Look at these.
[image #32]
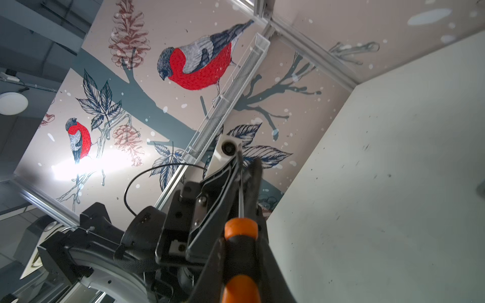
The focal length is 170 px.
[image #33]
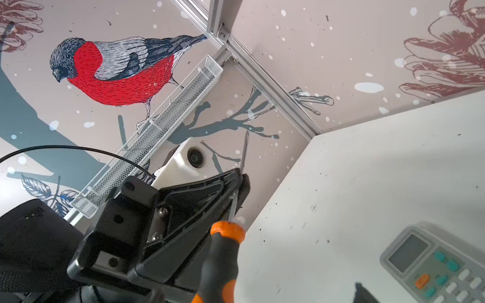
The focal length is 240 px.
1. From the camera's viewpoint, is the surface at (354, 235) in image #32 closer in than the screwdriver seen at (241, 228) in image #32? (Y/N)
N
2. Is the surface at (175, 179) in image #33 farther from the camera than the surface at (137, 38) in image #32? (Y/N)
N
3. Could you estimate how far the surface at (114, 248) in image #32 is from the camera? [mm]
269
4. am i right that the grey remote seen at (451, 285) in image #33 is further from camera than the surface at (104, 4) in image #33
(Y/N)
N
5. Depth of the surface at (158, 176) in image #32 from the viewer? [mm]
692
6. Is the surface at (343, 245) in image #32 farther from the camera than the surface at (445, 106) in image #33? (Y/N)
N
